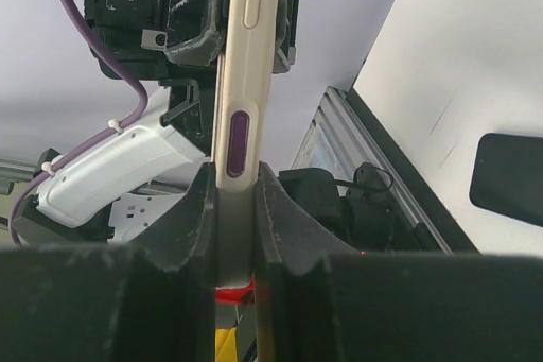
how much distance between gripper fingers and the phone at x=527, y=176 Around 12.2 inches to the phone at x=527, y=176.
